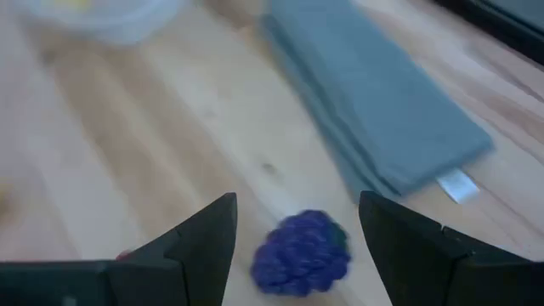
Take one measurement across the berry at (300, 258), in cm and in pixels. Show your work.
Actual size ≈ 4.7 cm
Edge pixels: (273, 229), (329, 289)
Size in the image = √((329 - 273)² + (289 - 229)²) = 82 px
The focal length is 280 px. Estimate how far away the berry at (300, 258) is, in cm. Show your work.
Depth = focal length · actual size / size in the image = 280 · 4.7 / 82 = 16.0 cm
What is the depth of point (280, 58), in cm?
28.2
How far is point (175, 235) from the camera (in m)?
0.07
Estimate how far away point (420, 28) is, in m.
0.31
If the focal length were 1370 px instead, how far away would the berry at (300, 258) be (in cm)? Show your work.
Depth = focal length · actual size / size in the image = 1370 · 4.7 / 82 = 78.5 cm
